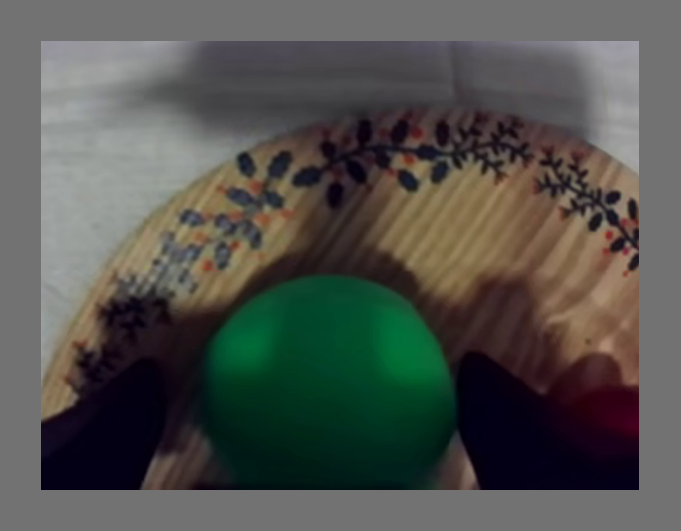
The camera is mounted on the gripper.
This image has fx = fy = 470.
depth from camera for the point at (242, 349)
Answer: 9.9 cm
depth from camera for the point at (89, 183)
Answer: 13.6 cm
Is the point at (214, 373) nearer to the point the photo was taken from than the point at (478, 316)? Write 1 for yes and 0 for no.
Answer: 1
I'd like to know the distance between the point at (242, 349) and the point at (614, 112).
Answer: 15.2 cm
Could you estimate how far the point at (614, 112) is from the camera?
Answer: 14.5 cm
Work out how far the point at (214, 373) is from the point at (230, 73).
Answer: 9.3 cm
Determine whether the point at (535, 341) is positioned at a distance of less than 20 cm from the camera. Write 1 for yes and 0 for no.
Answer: 1
